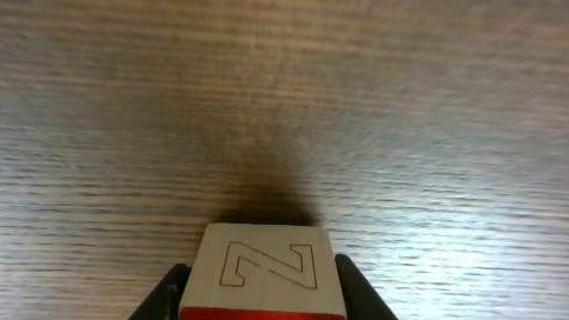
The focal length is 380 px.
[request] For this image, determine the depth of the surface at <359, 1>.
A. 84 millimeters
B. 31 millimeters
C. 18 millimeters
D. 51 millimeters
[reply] A.
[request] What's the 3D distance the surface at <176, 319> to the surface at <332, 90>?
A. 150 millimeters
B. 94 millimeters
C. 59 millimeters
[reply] C.
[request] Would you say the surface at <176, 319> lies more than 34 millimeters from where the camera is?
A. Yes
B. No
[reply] A.
